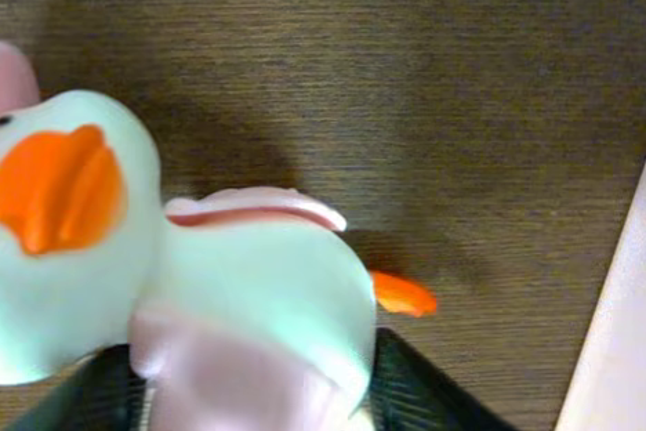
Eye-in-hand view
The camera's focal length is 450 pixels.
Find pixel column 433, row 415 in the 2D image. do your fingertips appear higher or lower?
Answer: The fingertips are higher in the 2D image.
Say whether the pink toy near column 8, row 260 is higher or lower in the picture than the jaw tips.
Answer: The pink toy near column 8, row 260 is higher in the picture.
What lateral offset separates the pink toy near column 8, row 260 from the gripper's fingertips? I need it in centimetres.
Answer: Maybe 3.9 cm to the left.
